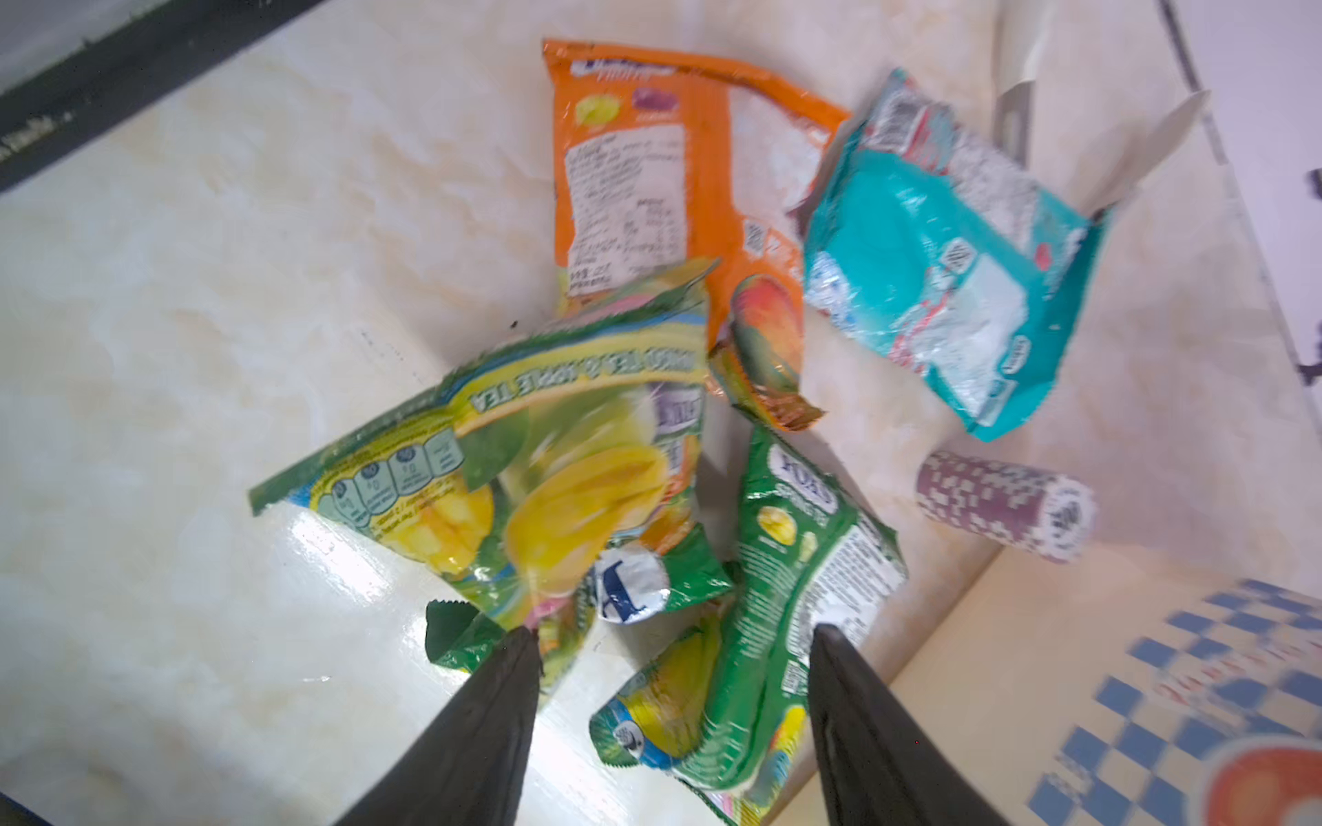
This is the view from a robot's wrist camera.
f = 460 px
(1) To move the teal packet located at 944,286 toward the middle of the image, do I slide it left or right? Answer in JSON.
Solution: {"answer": "left"}
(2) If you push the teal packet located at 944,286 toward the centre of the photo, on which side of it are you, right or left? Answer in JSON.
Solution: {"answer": "right"}
